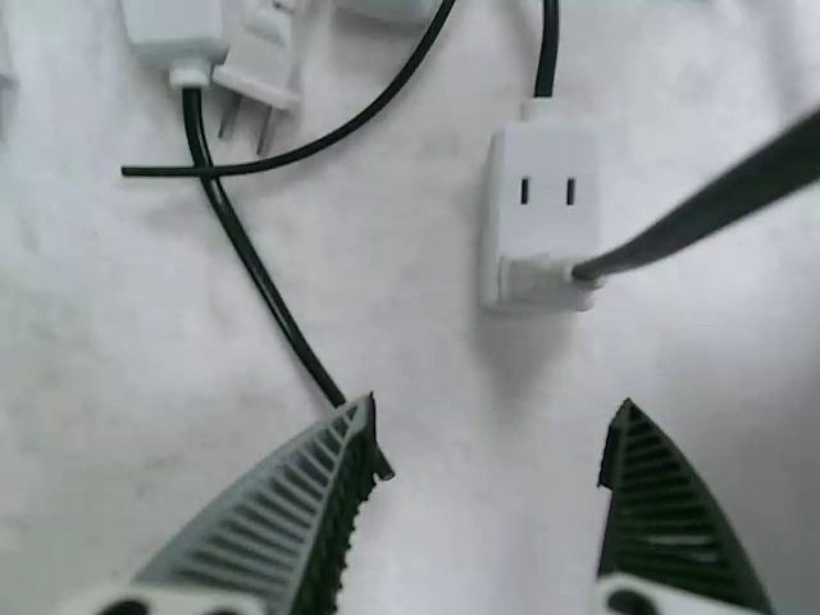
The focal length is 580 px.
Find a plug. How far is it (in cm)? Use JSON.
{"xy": [540, 224], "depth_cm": 15.2}
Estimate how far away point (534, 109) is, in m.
0.164
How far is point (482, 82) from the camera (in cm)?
17.0
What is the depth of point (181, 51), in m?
0.159
